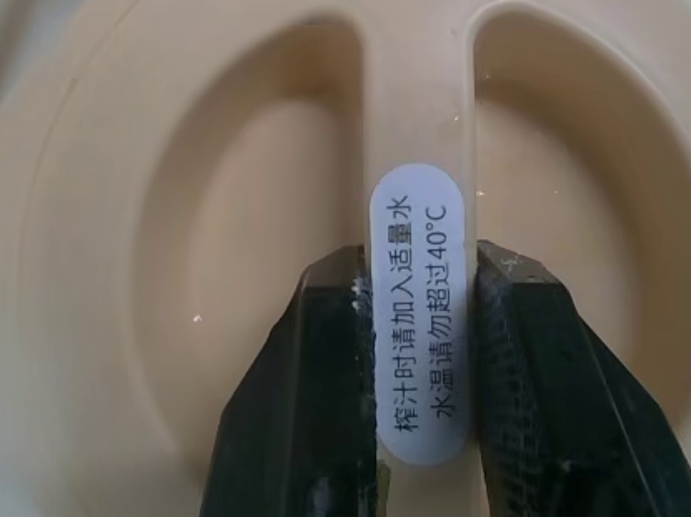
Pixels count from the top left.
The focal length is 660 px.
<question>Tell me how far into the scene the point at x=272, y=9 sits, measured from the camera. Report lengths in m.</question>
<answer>0.100 m</answer>
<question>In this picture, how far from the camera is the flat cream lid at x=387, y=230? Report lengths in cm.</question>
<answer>8.9 cm</answer>
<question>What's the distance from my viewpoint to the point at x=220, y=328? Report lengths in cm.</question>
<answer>11.0 cm</answer>
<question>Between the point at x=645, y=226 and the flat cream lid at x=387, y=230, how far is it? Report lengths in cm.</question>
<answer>4.5 cm</answer>
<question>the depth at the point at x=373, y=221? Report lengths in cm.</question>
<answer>9.0 cm</answer>
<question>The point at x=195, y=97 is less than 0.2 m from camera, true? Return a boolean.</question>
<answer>true</answer>
